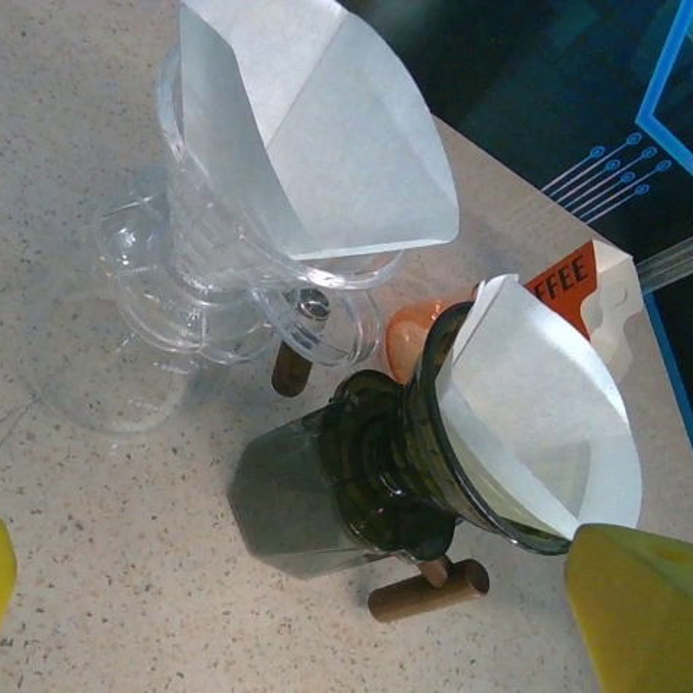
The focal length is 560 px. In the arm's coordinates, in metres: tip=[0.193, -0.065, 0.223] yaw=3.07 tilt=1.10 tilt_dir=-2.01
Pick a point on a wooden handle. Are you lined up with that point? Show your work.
Wooden handle: at (410, 598)
Where the gripper would land, going straight down: (10, 615)
Offset right in the picture ≈ 0.199 m
Offset up in the picture ≈ 0.015 m
Picture right, in the arm's axes = (cos(yaw), sin(yaw)) = (cos(3.07), sin(3.07)) = (-0.997, 0.072)
Picture up, in the arm's axes = (-sin(yaw), cos(yaw)) = (-0.072, -0.997)
Move = offset right × picture right + offset up × picture up = 0.199 × (-0.997, 0.072) + 0.015 × (-0.072, -0.997) = (-0.199, -0.001) m
New position = tip + move = (0.193, -0.065) + (-0.199, -0.001) = (-0.006, -0.066) m
Distance to move = √((-0.199)² + (-0.001)²) = 0.199 m
Lined up (within 0.02 m)? 0.199 ≥ 0.02, so no
